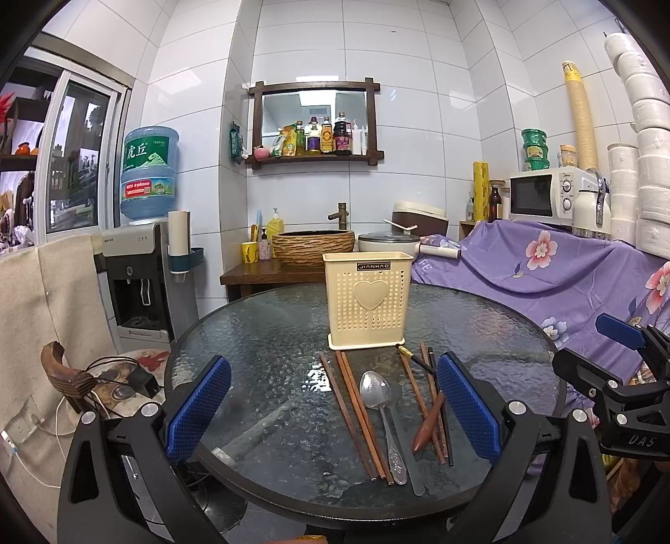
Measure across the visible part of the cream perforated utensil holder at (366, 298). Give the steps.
Actual size ≈ 13.1 cm
Edge pixels: (328, 302), (407, 298)
Size in pixels = sqrt((407 - 328)^2 + (302 - 298)^2) = 79 px
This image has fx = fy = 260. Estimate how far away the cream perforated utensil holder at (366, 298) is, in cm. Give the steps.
Depth = focal length * actual size / size in pixels = 260 * 13.1 / 79 = 43.1 cm
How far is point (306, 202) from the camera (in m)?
1.400
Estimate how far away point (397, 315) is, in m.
0.422
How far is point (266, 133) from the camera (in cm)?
129.5
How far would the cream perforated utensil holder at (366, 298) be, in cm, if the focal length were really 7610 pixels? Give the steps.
Depth = focal length * actual size / size in pixels = 7610 * 13.1 / 79 = 1261.9 cm
